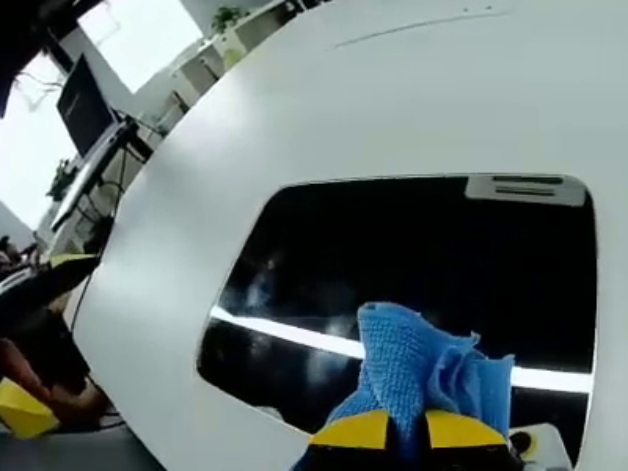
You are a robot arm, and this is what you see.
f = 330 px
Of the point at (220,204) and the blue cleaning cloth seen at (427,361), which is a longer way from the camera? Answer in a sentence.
Seen from the camera, of the point at (220,204) and the blue cleaning cloth seen at (427,361) the further one is the point at (220,204).

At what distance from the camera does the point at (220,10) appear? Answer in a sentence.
The depth of the point at (220,10) is 366.6 centimetres.

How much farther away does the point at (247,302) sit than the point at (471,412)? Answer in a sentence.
Compared with the point at (471,412), the point at (247,302) is farther from the lens by 12.2 centimetres.

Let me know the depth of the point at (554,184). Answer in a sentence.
The point at (554,184) sits 14.1 centimetres from the camera.

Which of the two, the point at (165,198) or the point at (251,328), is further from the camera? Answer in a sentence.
Seen from the camera, of the point at (165,198) and the point at (251,328) the further one is the point at (165,198).

